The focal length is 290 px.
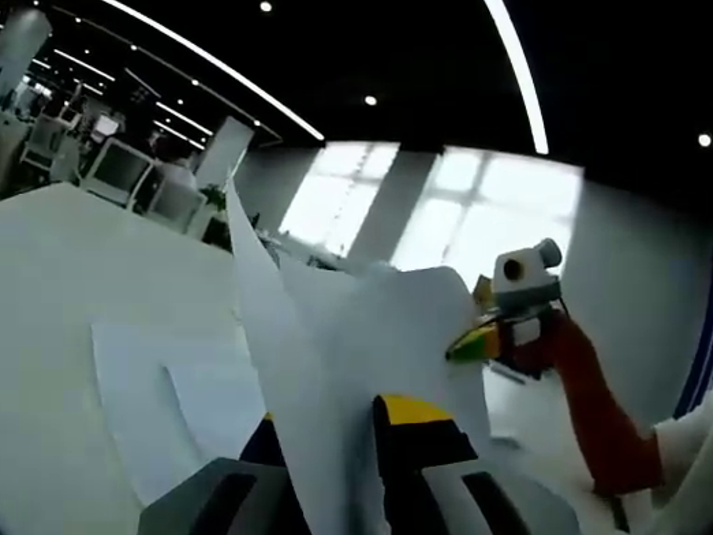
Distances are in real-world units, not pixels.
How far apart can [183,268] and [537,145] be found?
8.885 ft

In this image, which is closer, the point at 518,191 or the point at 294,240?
the point at 518,191

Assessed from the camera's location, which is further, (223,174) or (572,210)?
(223,174)

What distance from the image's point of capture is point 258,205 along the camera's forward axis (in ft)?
18.04

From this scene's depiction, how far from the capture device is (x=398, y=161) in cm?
362.2

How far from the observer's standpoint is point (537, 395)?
0.84m

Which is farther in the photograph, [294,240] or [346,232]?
[294,240]

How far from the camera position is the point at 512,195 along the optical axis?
2.58 metres

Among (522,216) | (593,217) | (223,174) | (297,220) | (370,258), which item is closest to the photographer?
(593,217)

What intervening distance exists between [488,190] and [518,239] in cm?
66.6

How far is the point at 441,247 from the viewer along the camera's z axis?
291.3 centimetres

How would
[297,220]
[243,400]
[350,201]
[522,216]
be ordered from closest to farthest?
[243,400] → [522,216] → [350,201] → [297,220]

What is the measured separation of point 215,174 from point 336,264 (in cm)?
345.9

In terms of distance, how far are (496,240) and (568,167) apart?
1.18 meters

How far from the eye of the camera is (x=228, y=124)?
4.85 meters

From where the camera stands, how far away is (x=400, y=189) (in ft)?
11.35

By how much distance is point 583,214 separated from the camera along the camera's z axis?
2.05 metres

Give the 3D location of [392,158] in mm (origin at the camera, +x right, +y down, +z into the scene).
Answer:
(499, -1474, 3705)

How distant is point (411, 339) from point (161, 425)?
0.619ft

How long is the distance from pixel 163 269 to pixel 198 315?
162mm

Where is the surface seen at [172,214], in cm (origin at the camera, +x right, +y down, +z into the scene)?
(-148.9, -41.9, 196.2)

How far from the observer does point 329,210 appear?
413.3cm

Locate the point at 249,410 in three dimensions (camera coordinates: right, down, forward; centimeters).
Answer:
(-8.8, 11.9, 20.5)
